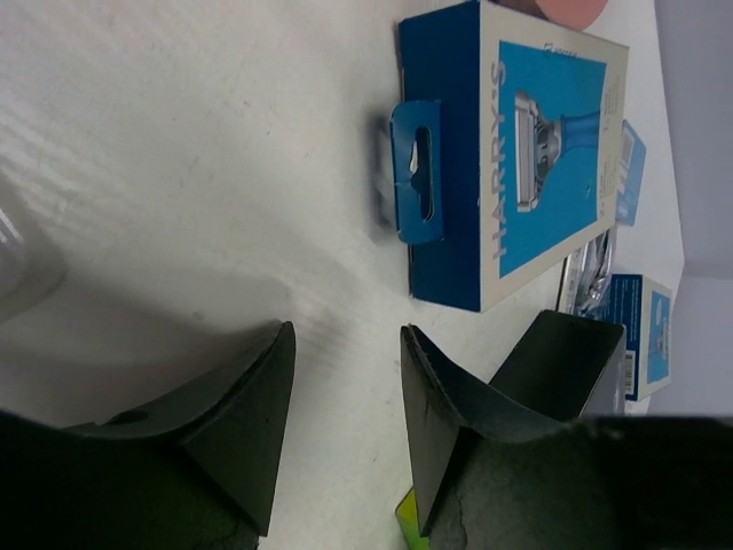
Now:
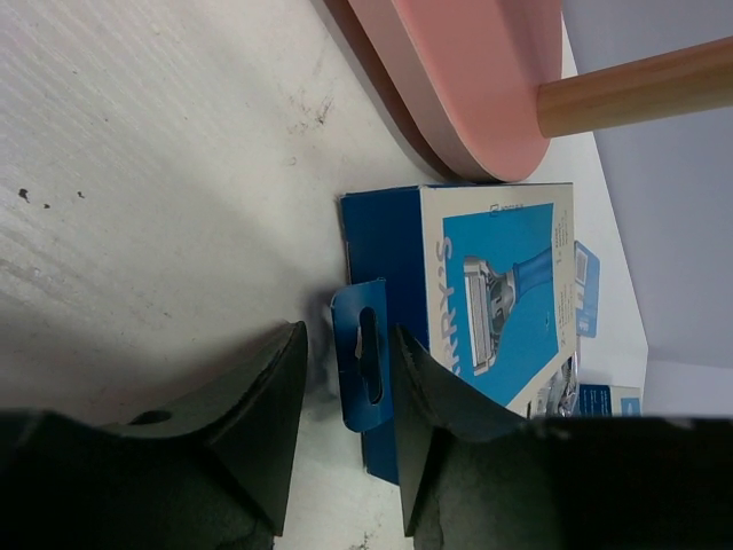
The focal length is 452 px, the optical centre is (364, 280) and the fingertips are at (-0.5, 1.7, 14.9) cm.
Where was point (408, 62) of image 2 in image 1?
out of view
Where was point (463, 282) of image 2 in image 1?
[513, 114]
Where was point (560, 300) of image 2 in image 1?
[603, 170]
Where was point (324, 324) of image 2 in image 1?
[380, 147]
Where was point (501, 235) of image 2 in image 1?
[552, 80]
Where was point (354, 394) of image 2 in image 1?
[407, 207]
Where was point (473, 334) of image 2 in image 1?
[519, 169]
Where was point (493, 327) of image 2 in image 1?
[537, 171]
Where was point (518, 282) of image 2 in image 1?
[564, 136]
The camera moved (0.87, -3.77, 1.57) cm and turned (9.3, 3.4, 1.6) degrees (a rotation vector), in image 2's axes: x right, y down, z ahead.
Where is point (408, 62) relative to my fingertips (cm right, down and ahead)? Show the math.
Match in image 1: out of view, so can't triangulate
Depth by eye ≈ 15.9 cm
Right of the camera = (x - centre x) · depth / focal length = (408 - 364) · 15.9 / 452 = 1.5 cm
Down from the camera = (y - centre y) · depth / focal length = (62 - 280) · 15.9 / 452 = -7.7 cm
Offset = (right, down, depth) - fingertips = (1.5, -7.7, 15.9) - (-0.5, 1.7, 14.9) = (2.0, -9.4, 1.0) cm
Between the fingers? no
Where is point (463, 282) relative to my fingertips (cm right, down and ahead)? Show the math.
Match in image 1: (513, 114)
Lens distortion: small
Without the rotation = (513, 114) rotated by (-9.3, -3.4, -1.6) degrees = (475, 192)
Parallax in y = 192 - 282 = -90 px
Pixels from centre = 192 - 280 = -88 px
Depth = (focal length · move down - pixels from centre · move ahead) / parallax = (452 · (-3.77) - (-88) · 1.57) / (-90) = (-1704.04 - (-138.16)) / (-90) = -1565.88 / (-90) = 17.4 cm
Right of the camera = (x - centre x) · depth / focal length = (463 - 364) · 17.4 / 452 = 3.8 cm
Down from the camera = (y - centre y) · depth / focal length = (282 - 280) · 17.4 / 452 = 0.1 cm
Offset = (right, down, depth) - fingertips = (3.8, 0.1, 17.4) - (-0.5, 1.7, 14.9) = (4.3, -1.6, 2.5) cm
Between the fingers? no
